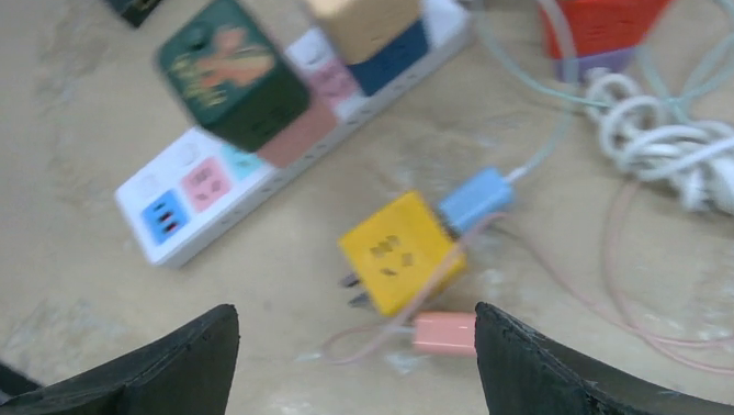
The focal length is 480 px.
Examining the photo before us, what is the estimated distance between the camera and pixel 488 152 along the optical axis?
0.348 metres

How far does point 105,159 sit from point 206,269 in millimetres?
152

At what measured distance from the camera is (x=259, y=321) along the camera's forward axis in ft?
1.206

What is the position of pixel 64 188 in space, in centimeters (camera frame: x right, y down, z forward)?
(-28.5, -1.8, 44.3)

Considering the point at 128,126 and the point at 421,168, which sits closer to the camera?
the point at 421,168

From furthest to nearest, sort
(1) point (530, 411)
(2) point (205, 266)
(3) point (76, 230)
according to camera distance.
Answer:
(3) point (76, 230)
(2) point (205, 266)
(1) point (530, 411)

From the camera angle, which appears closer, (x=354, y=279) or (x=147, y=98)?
(x=354, y=279)

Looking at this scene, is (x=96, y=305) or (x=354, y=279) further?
(x=96, y=305)

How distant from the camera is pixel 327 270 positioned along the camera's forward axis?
362 millimetres

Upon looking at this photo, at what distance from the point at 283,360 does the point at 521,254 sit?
0.631ft

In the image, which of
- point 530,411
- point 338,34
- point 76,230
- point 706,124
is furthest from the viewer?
point 76,230

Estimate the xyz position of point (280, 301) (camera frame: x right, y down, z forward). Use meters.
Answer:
(-0.068, 0.073, 0.366)

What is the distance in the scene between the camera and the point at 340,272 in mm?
359

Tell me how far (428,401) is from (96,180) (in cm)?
35.1

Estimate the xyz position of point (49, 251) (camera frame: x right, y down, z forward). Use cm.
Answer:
(-29.5, 4.1, 43.4)

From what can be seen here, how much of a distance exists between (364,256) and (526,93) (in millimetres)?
170

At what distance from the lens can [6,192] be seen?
1.514 feet

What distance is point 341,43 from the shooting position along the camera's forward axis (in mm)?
259

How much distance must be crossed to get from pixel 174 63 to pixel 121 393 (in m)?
0.211

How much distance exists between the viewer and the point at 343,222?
0.366 m

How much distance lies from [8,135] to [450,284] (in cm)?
46.1

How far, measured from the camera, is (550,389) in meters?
0.088

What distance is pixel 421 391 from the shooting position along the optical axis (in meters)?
0.327
